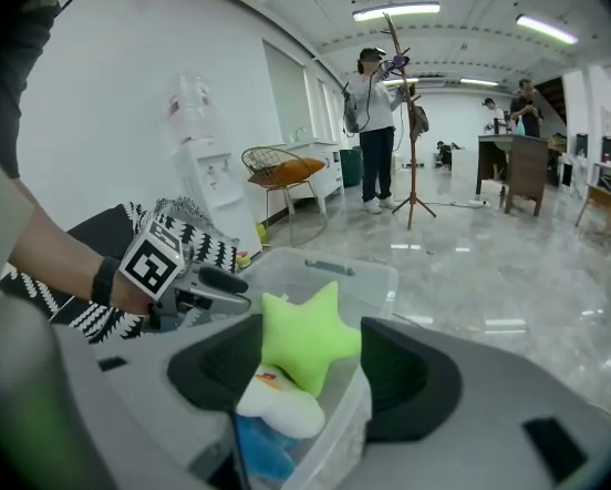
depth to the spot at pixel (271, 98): 1.6 metres
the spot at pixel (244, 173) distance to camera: 1.4 metres
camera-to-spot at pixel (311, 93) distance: 2.6 metres
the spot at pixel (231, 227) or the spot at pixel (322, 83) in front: The spot at pixel (231, 227)
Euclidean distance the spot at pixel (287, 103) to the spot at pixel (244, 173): 1.5 metres
